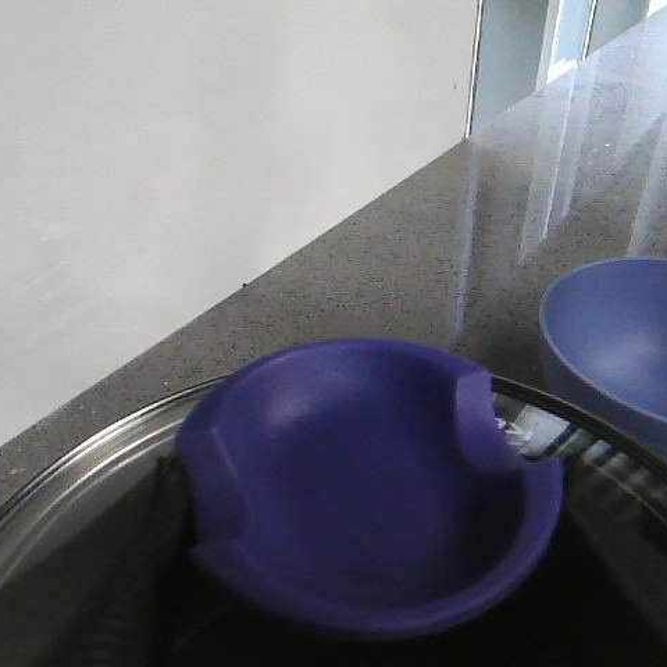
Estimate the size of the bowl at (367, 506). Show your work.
Physical span ≈ 5.1 cm
Edges: (196, 515), (554, 459)
Span in the image = √((554 - 196)² + (515 - 459)²) = 362 px
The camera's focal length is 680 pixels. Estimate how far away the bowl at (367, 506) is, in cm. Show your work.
Distance = focal length · physical span / span in the image = 680 · 5.1 / 362 = 9.6 cm
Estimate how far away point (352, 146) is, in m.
0.560
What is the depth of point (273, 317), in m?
0.474
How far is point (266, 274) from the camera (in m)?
0.520
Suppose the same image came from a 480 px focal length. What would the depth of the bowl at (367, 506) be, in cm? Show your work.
Distance = focal length · physical span / span in the image = 480 · 5.1 / 362 = 6.8 cm
